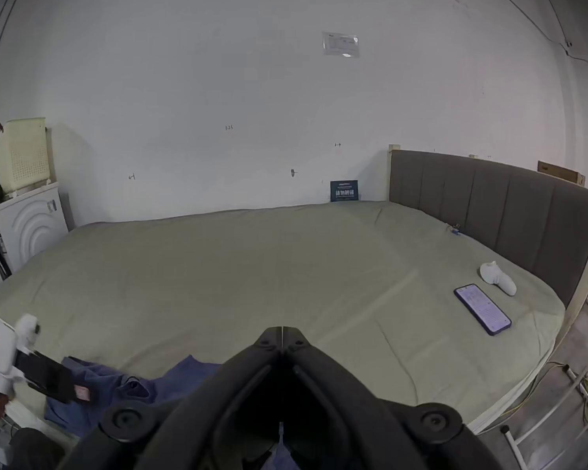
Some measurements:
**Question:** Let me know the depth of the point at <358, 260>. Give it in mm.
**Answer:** 622

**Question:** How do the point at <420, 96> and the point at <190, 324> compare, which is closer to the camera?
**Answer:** point at <190, 324>

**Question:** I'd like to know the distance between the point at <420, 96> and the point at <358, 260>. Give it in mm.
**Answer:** 1284

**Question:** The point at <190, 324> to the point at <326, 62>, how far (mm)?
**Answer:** 1378

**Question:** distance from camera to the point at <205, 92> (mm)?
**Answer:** 997

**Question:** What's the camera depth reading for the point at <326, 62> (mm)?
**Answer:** 1020

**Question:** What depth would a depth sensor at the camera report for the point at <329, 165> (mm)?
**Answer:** 1246

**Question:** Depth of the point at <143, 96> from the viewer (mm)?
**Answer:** 935

